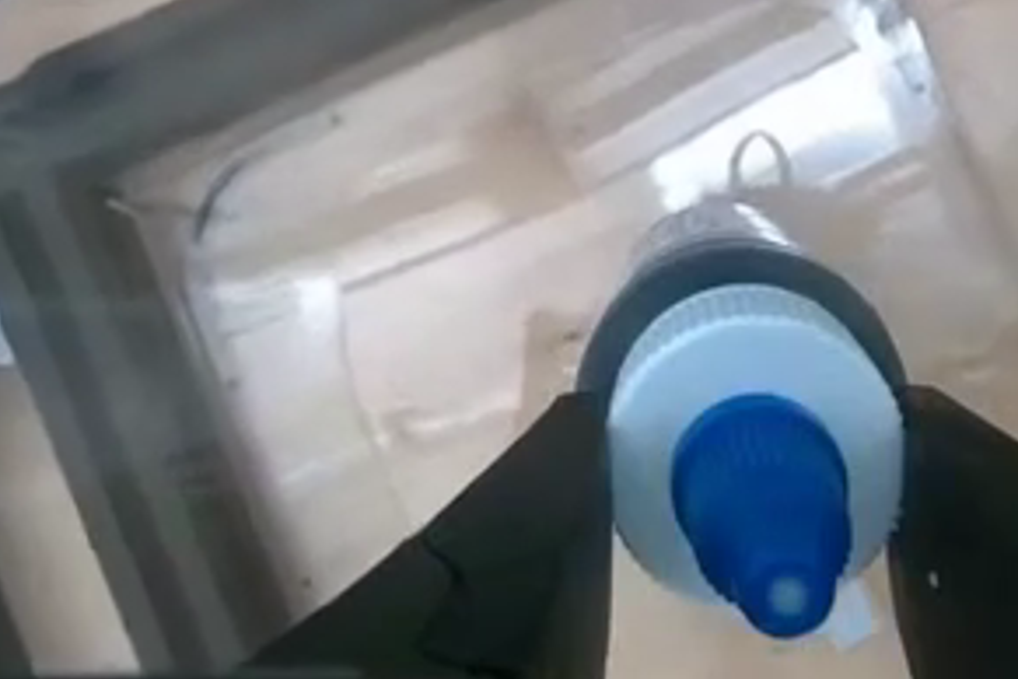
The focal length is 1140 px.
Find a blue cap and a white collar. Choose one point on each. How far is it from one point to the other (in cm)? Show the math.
Blue cap: at (746, 439), depth ≈ 8.8 cm
White collar: at (631, 456), depth ≈ 9.5 cm
Offset across the image ≈ 0.9 cm
Depth offset = 9.5 − 8.8 = 0.7 cm
Distance = √(offset across the image² + depth offset²) = √(0.9² + 0.7²) = 1.1 cm
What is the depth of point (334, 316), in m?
0.21
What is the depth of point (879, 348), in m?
0.10
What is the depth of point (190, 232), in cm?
21.5
